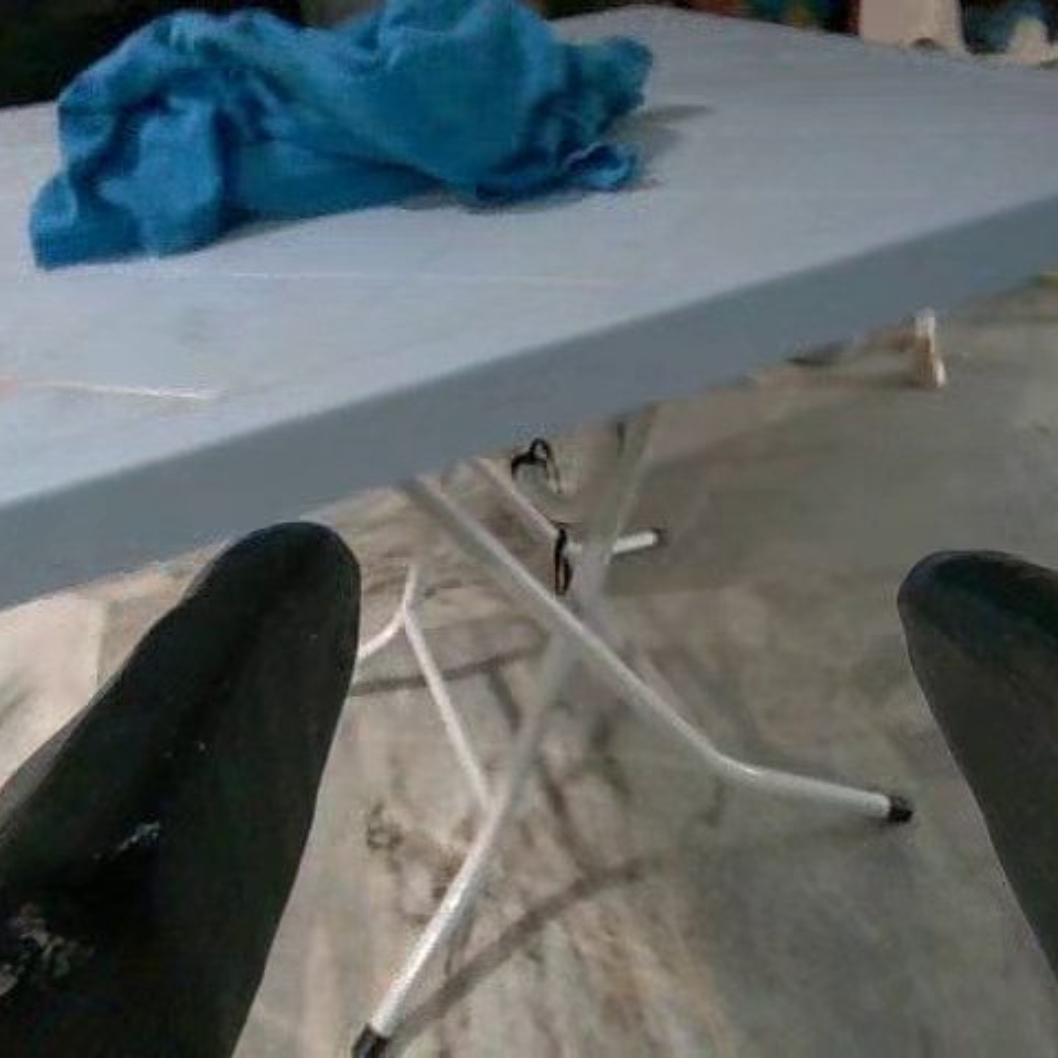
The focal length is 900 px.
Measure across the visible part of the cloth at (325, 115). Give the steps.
True size ≈ 32.0 cm
Edges: (63, 145), (645, 79)
Size in the image = sqrt((645 - 63)^2 + (145 - 79)^2) = 586 px
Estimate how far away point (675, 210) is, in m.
0.41
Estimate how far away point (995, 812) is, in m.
0.09
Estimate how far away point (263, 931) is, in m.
0.08
